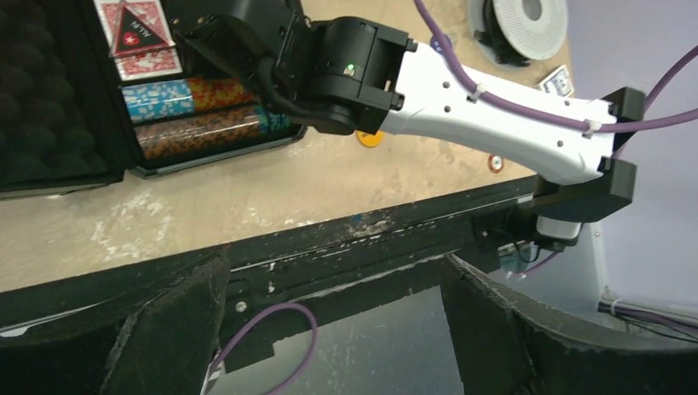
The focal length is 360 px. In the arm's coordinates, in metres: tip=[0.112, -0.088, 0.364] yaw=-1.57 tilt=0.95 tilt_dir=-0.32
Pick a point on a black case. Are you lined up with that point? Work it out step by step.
Black case: pixel (81, 45)
Where the gripper would land if lowered vertically: (234, 227)
Gap right in the picture ≈ -0.162 m
Gap up in the picture ≈ 0.188 m
Picture right, in the arm's axes = (cos(yaw), sin(yaw)) = (cos(-1.57), sin(-1.57)) = (0.001, -1.000)
Picture up, in the arm's axes = (-sin(yaw), cos(yaw)) = (1.000, 0.001)
Move = gap right * picture right + gap up * picture up = -0.162 * (0.001, -1.000) + 0.188 * (1.000, 0.001) = (0.188, 0.162) m
New position = tip + move = (0.112, -0.088) + (0.188, 0.162) = (0.300, 0.074) m
Distance to move = sqrt(0.188^2 + 0.162^2) = 0.248 m
Lined up (within 0.02 m)? 0.248 >= 0.02, so no
